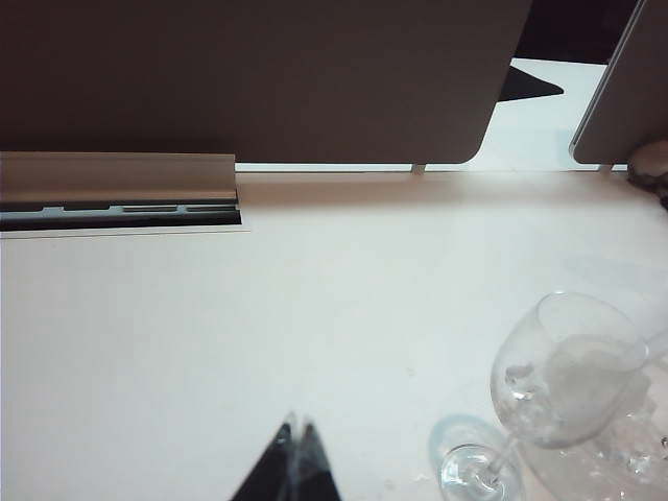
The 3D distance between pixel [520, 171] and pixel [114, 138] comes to 68.6 cm.
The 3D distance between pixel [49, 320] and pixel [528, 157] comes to 84.9 cm.
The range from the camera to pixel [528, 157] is 94.3 cm.
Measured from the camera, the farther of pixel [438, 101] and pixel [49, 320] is pixel [438, 101].
